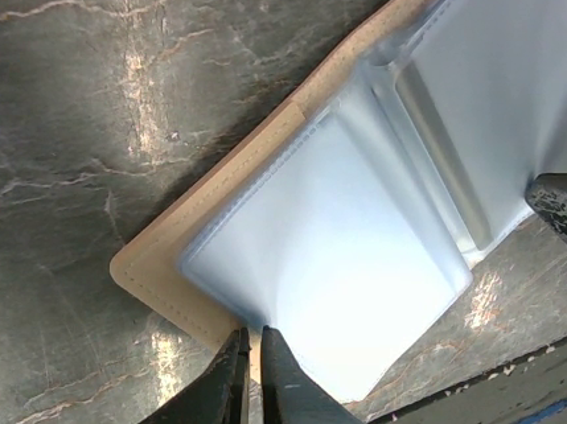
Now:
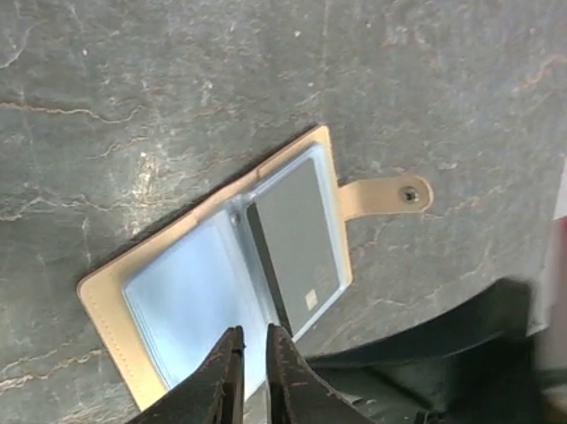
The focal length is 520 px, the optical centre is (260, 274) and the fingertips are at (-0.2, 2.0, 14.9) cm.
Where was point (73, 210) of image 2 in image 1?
[83, 187]
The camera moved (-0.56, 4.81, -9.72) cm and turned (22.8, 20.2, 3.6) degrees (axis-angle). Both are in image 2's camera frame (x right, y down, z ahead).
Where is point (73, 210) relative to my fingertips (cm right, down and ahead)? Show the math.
In image 1: (83, 187)
Lens distortion: small
With the camera's turn undone = (83, 187) rotated by (-22.8, -20.2, -3.6) degrees = (-169, 425)
Disparity in x = -169 - 73 = -242 px
Pixels from centre = -169 - 260 = -429 px
Depth = (focal length × move right - pixels from centre × move ahead) / disparity = (520 × (-0.56) - (-429) × (-9.72)) / (-242) = (-291.2 - 4169.88) / (-242) = -4461.08 / (-242) = 18.4 cm
Right of the camera = (x - centre x) × depth / focal length = (73 - 260) × 18.4 / 520 = -6.6 cm
Down from the camera = (y - centre y) × depth / focal length = (210 - 274) × 18.4 / 520 = -2.3 cm
Offset = (right, down, depth) - fingertips = (-6.6, -2.3, 18.4) - (-0.2, 2.0, 14.9) = (-6.4, -4.3, 3.5) cm
Would the fingertips close on that exact spot? no
